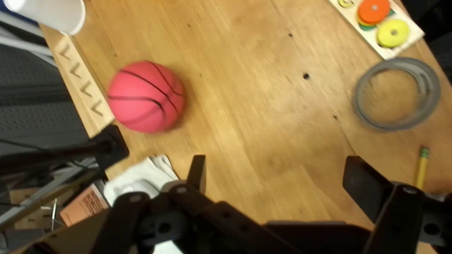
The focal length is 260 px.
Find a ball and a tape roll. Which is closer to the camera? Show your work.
Ball: at (146, 101), depth ≈ 37.4 cm
Tape roll: at (410, 65), depth ≈ 32.3 cm
Compare the depths: 32.3 < 37.4
Closer: tape roll
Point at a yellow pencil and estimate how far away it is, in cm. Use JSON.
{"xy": [424, 154], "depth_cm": 35.3}
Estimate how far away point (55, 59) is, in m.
0.581
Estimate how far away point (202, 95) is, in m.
0.465
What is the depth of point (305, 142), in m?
0.411
